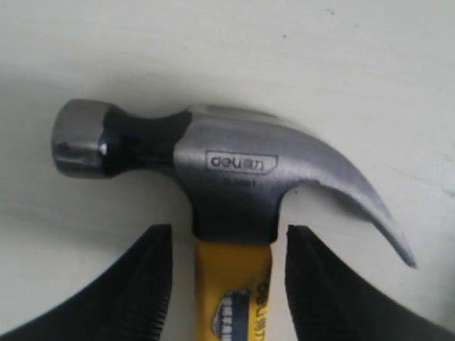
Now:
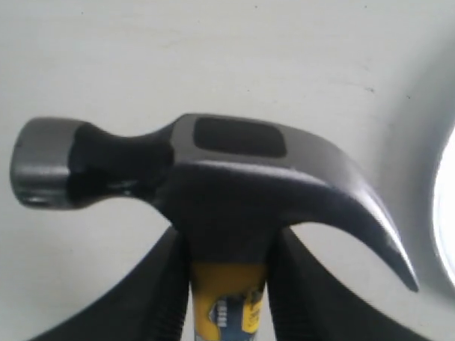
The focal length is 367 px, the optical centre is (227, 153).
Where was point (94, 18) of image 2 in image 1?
[4, 13]
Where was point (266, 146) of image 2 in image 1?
moved
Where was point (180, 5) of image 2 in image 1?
[159, 13]
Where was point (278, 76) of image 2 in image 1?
hidden
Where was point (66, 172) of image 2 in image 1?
moved
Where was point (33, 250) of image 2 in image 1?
out of view
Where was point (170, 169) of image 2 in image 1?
moved
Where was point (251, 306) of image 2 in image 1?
moved
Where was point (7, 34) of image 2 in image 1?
out of view
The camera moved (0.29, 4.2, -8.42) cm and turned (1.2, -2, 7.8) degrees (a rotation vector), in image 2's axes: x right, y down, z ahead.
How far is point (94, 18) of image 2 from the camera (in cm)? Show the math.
In image 1: (4, 13)
Lens distortion: small
With the camera's turn undone = (4, 13) rotated by (-1.2, 2, -7.8) degrees = (7, 54)
Shift in x = 7 - 94 = -87 px
Pixels from centre = 7 - 227 = -220 px
Depth = (focal length * move right - pixels from centre * move ahead) / shift = (367 * 0.29 - (-220) * (-8.42)) / (-87) = (106.43 - 1852.4) / (-87) = -1745.97 / (-87) = 20.1 cm
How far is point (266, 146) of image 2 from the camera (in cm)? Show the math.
In image 1: it moved, so can't triangulate
Depth by eye ≈ 8.2 cm
